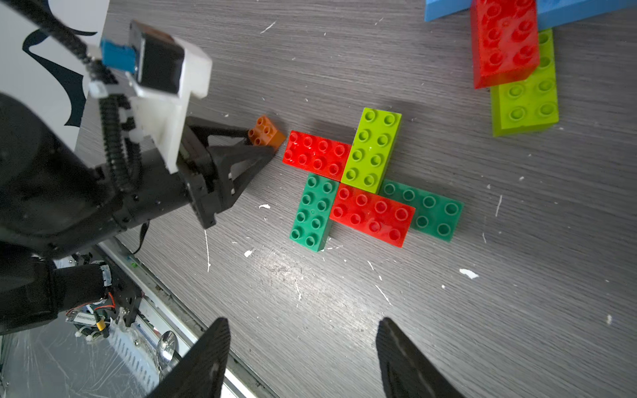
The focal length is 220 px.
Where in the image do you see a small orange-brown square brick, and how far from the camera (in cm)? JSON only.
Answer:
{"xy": [265, 132], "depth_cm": 25.4}

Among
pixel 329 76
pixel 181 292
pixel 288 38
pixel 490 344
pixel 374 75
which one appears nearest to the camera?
pixel 490 344

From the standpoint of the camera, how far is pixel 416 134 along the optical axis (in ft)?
0.69

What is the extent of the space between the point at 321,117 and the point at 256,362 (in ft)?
0.93

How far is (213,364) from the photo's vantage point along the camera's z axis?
7.7 cm

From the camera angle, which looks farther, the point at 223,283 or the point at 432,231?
the point at 223,283

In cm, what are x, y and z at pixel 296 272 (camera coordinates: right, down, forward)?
(-1.2, 7.7, 25.6)

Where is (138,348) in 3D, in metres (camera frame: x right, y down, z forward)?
(-0.272, 0.223, 0.360)

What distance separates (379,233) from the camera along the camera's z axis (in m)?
0.18

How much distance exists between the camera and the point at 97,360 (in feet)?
1.33

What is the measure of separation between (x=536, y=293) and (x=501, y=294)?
2.1cm

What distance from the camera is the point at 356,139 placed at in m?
0.19

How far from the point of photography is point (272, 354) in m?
0.26

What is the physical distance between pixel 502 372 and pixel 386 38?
29.1cm

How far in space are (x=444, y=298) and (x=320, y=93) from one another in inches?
8.94

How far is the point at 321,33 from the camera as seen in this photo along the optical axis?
257 millimetres

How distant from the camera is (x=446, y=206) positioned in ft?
0.58

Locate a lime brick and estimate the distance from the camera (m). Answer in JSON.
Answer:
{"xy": [374, 149], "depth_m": 0.186}

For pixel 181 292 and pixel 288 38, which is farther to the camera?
pixel 181 292
